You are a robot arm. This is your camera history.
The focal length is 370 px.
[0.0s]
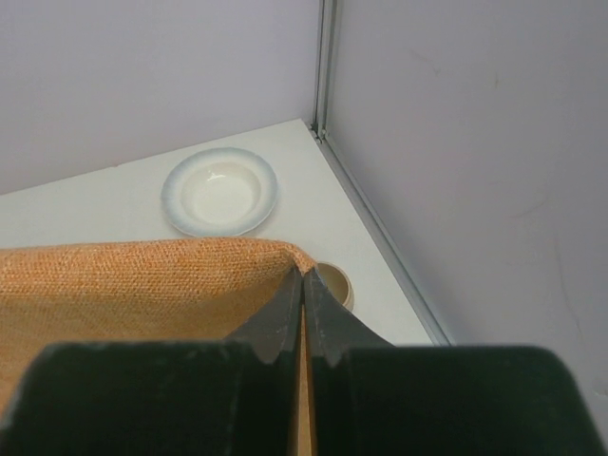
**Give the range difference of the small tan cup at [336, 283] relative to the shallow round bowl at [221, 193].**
-15.0 centimetres

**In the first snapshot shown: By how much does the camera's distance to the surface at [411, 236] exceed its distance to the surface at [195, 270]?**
49.2 centimetres

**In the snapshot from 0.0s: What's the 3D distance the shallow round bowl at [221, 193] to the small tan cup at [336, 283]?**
29.2 centimetres

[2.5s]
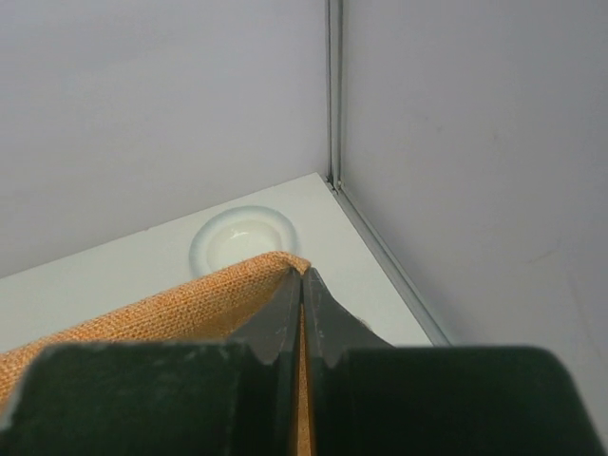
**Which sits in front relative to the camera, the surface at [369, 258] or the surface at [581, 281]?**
the surface at [581, 281]

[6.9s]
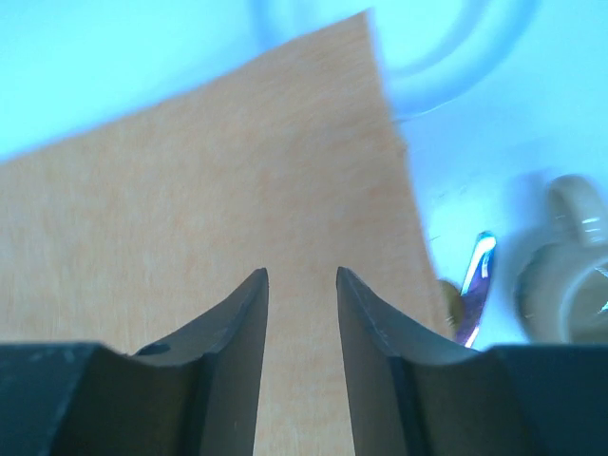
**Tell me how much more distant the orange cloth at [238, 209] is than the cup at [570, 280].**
10.7 centimetres

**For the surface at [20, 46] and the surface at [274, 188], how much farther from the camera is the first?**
7.0 centimetres

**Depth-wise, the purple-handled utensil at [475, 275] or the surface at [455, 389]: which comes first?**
the surface at [455, 389]

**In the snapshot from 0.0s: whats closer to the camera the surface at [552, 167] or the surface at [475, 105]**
the surface at [552, 167]

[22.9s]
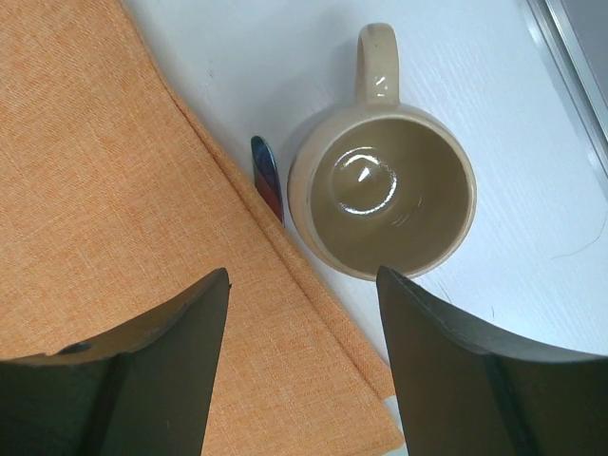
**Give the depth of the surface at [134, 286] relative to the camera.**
27.8 centimetres

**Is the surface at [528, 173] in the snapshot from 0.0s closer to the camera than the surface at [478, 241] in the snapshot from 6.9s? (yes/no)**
no

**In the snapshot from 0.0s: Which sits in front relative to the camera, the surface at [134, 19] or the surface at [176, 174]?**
the surface at [134, 19]

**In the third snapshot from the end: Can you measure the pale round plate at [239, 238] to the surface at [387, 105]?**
37.1 centimetres

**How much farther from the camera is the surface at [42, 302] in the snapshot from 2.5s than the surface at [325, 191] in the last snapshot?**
43.8 centimetres

